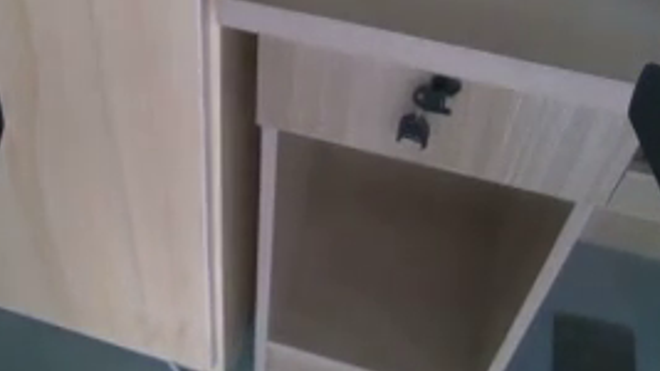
Question: Is the point at [248, 107] at less than 40 cm from the camera? Yes or no?
Answer: no

Question: Find the distance between the point at [184, 369] and the camera.
Answer: It's 110 cm away.

Question: Which is closer to the camera if you compare the point at [25, 144] and the point at [228, 63]?
Answer: The point at [228, 63] is closer to the camera.

Question: What distance separates the point at [332, 325] from the camera?
Answer: It's about 105 cm away.

Question: Could you check which is nearer to the camera, the point at [428, 312] or the point at [574, 147]?
Answer: The point at [574, 147] is closer.

